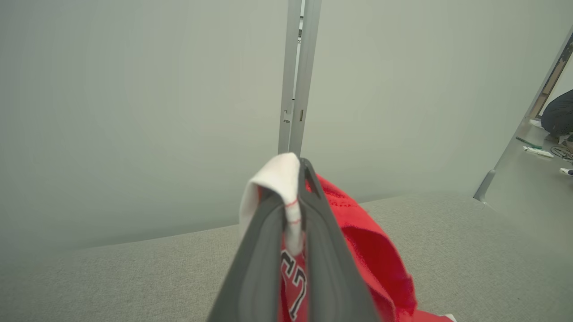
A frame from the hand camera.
Checking the spot at (465, 226) against the spot at (145, 107), the farther from the camera turns out to be the spot at (465, 226).
The spot at (104, 44) is at a depth of 32.3 centimetres.
Of the spot at (329, 105) and the spot at (127, 11), the camera is closer to the spot at (127, 11).
The nearer to the camera, of the spot at (485, 90) and the spot at (59, 180), is the spot at (59, 180).
